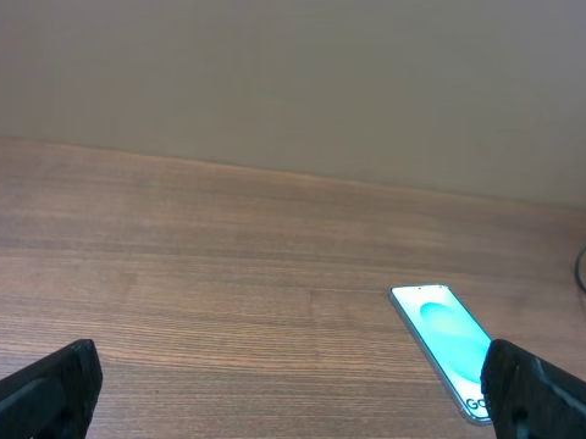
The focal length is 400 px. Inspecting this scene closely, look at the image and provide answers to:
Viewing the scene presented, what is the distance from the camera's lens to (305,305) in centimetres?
37.0

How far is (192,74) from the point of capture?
55.3cm

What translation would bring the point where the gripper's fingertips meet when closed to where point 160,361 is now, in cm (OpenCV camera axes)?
(-9.8, 7.1, 19.7)

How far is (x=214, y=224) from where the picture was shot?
1.530 ft

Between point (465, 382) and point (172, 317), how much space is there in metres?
0.243

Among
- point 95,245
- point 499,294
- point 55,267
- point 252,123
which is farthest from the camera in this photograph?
point 252,123

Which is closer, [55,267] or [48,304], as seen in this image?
[48,304]

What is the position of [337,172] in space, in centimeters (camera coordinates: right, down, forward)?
(7.2, -7.6, 64.2)

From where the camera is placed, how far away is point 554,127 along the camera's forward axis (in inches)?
24.73

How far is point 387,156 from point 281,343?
40.3 cm

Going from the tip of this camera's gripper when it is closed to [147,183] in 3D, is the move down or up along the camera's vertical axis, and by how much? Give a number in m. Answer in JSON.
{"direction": "up", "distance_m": 0.082}

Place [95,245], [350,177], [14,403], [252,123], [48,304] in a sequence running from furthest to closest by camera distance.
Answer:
[350,177]
[252,123]
[95,245]
[48,304]
[14,403]

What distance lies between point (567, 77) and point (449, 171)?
0.214m

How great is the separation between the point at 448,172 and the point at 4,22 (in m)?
0.668

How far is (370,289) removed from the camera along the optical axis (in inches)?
15.95

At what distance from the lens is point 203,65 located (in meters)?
0.547

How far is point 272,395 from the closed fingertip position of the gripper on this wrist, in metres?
0.208

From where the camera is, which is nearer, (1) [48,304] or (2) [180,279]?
(1) [48,304]

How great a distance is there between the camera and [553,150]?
2.127 feet

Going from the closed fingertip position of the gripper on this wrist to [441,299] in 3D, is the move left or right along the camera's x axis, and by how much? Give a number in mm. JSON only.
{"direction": "right", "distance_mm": 149}

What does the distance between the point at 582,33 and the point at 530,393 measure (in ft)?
2.218

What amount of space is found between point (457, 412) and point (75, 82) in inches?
23.48

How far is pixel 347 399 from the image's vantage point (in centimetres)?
28.8

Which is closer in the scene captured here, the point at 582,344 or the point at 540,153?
the point at 582,344

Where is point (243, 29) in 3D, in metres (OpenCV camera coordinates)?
(-0.066, -0.253, 0.528)

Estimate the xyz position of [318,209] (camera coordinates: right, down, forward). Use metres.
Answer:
(0.034, -0.014, 0.541)

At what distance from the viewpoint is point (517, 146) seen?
641 millimetres
